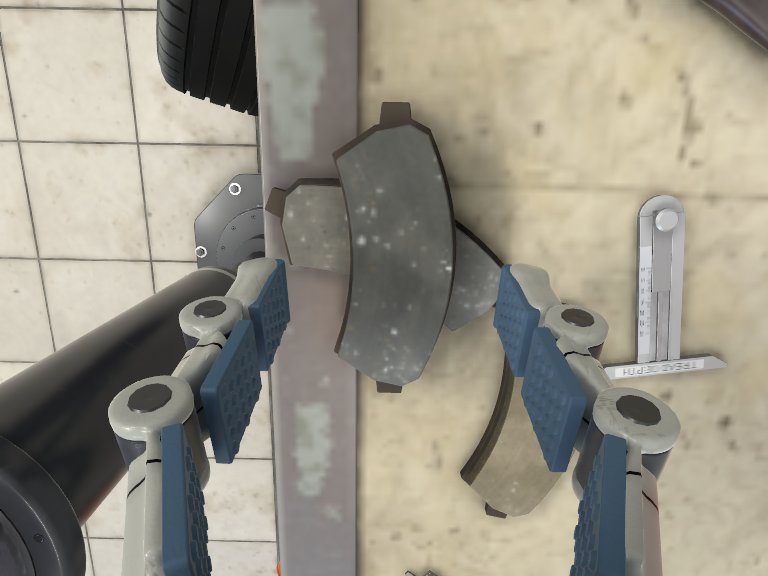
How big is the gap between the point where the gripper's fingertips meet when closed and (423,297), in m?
0.040

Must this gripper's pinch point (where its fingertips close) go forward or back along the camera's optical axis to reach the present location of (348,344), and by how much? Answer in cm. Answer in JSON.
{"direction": "forward", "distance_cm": 4.3}

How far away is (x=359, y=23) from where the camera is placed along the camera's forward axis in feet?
0.612

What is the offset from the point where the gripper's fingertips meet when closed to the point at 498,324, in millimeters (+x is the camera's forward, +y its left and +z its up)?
(12, -34, -3)

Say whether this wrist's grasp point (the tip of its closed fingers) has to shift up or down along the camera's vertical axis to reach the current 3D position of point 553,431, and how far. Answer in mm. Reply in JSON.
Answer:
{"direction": "down", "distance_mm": 22}

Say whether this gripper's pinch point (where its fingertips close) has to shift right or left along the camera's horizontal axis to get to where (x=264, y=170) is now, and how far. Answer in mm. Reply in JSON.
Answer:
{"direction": "left", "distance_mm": 53}

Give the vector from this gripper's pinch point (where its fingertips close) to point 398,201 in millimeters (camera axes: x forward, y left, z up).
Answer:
(29, -3, 39)

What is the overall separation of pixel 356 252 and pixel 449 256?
0.111ft

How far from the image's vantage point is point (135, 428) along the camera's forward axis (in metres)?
0.086

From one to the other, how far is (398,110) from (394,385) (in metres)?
0.107

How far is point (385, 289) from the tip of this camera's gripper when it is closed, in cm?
3.8

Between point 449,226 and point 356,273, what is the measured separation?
38 mm

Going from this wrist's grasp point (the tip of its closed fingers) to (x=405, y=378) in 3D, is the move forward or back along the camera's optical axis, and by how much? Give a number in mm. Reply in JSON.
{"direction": "forward", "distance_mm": 47}

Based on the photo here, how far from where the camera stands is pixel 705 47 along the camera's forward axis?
0.616 feet

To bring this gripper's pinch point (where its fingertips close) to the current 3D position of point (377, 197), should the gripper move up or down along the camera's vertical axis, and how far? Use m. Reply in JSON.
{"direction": "up", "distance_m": 0.040}

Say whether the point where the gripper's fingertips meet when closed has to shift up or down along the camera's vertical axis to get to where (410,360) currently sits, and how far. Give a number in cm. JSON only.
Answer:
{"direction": "down", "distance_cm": 2.0}

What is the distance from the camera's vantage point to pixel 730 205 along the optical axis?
20.4 centimetres

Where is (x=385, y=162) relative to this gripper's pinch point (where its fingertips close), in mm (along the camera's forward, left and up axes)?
(25, 2, 52)

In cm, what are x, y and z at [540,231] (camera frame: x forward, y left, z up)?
(20.7, -6.8, 2.5)

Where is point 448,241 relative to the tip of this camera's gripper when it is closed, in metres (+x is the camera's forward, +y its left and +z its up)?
(0.033, -0.021, 0.025)
